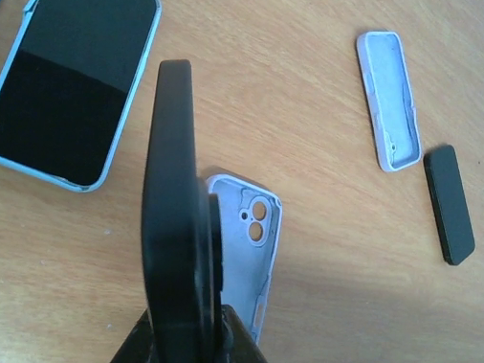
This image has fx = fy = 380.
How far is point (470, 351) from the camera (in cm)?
49.2
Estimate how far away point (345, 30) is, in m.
0.390
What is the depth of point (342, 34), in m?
0.387
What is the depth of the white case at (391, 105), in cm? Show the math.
Real span ~ 15.3 cm
Opposite edges: (377, 32), (403, 167)
Span in the image = sqrt((403 - 377)**2 + (167 - 32)**2) = 137 px
Distance from the camera = focal length * real span / span in the image = 380 * 15.3 / 137 = 42.4 cm
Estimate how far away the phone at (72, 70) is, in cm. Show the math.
Real span ~ 7.6 cm
Opposite edges: (12, 48), (134, 93)
Span in the image = sqrt((134 - 12)**2 + (93 - 48)**2) = 130 px
Distance from the camera = focal length * real span / span in the image = 380 * 7.6 / 130 = 22.2 cm
